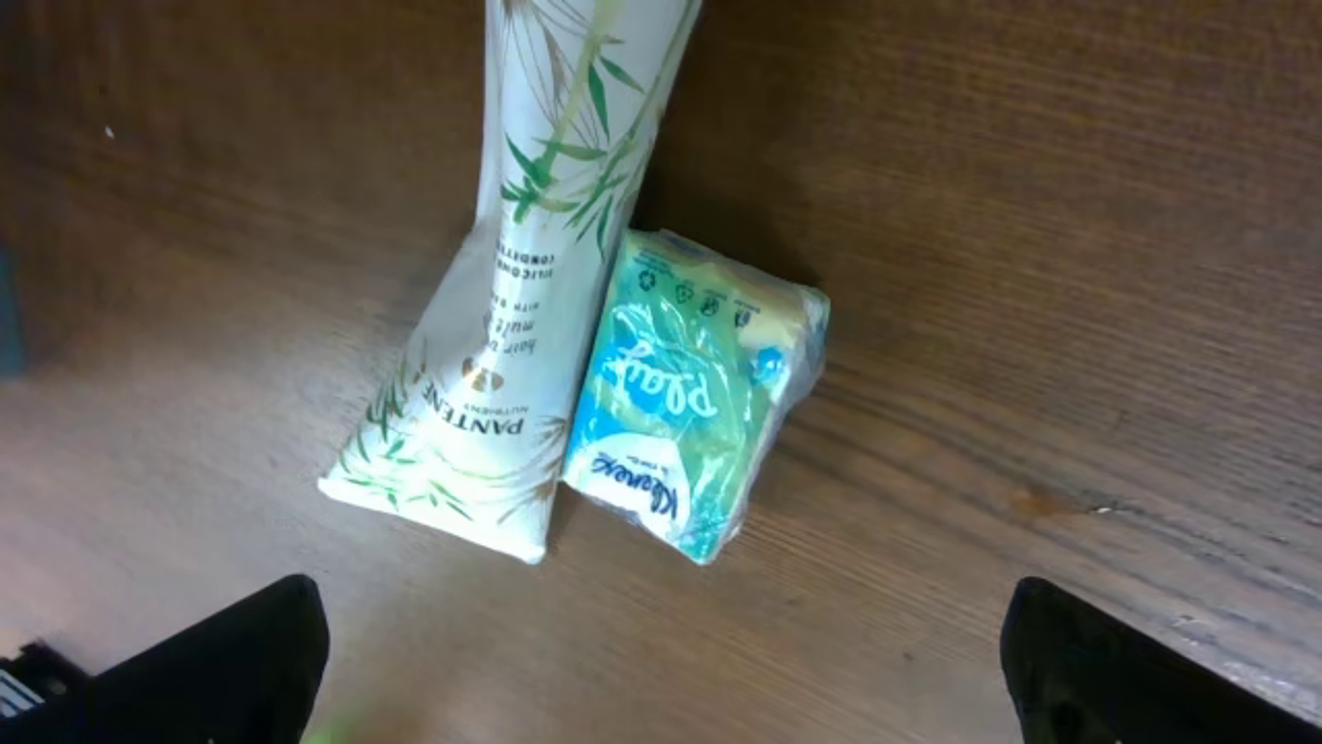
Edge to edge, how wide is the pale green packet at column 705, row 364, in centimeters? ~4.9 cm
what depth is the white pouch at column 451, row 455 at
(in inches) ~7.3 in
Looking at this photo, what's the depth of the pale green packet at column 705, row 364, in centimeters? ~15.7 cm
